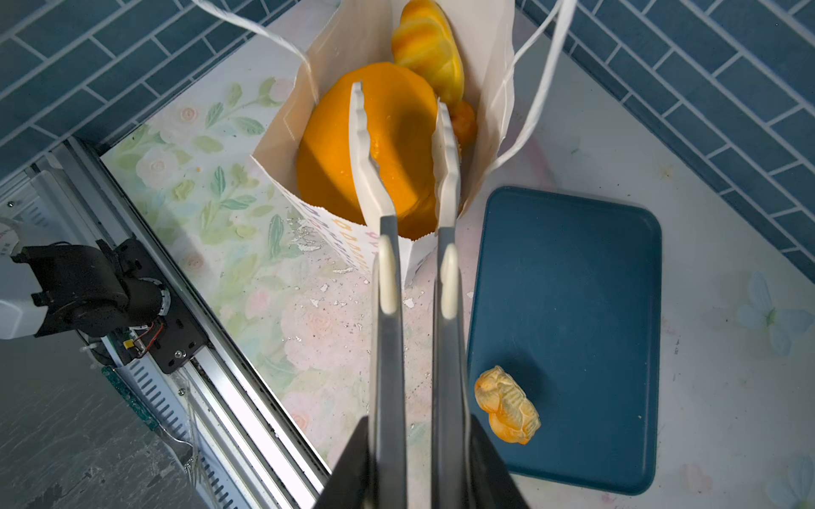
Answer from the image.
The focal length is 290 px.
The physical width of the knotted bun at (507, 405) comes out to 53mm.
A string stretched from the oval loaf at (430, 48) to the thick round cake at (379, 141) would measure 112mm.
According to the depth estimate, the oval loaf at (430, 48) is 240mm from the camera.
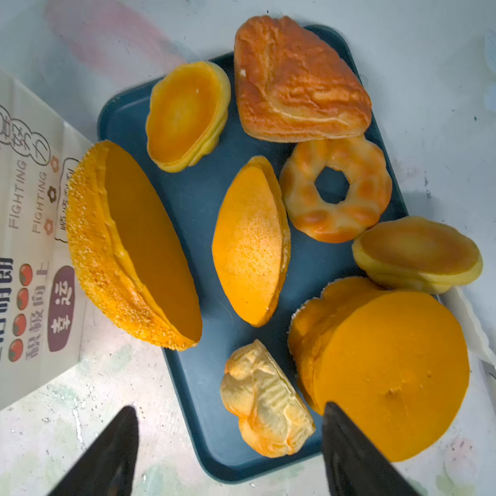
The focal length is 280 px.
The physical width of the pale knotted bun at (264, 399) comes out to 47mm.
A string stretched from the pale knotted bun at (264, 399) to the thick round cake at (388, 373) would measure 89mm.
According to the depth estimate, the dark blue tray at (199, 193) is 289mm from the camera.
